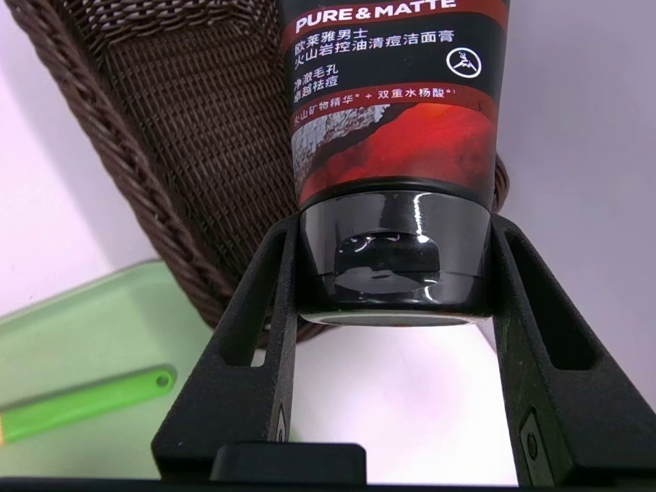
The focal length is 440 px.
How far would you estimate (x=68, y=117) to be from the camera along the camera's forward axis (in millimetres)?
308

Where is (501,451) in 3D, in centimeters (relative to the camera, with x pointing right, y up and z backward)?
(12.2, -14.4, -30.1)

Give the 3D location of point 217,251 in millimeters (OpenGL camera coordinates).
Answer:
(-70, -4, -289)

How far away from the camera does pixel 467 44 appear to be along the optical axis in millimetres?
106

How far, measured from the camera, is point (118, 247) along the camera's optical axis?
0.922ft

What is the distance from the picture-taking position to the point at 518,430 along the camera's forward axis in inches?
3.53

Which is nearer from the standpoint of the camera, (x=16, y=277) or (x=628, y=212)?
(x=628, y=212)

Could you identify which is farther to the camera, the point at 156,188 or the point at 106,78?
the point at 106,78

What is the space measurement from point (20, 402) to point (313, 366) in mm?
156

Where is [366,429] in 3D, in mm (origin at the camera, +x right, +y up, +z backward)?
(25, -116, -279)

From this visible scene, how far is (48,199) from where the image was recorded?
0.280m

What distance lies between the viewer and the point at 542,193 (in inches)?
10.17

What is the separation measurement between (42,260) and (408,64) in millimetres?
249

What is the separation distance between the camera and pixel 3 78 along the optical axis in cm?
30.6

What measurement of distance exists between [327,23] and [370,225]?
0.055m

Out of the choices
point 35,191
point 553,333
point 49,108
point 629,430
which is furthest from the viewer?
point 49,108

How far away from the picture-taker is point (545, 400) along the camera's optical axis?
0.076 meters

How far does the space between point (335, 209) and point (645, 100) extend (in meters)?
0.186

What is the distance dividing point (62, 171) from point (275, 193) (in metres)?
0.135

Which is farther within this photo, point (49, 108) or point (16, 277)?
point (49, 108)

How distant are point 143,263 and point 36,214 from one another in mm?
68

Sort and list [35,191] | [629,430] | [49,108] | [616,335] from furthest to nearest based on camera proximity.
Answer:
[49,108]
[35,191]
[616,335]
[629,430]

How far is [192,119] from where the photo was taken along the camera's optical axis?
1.070ft
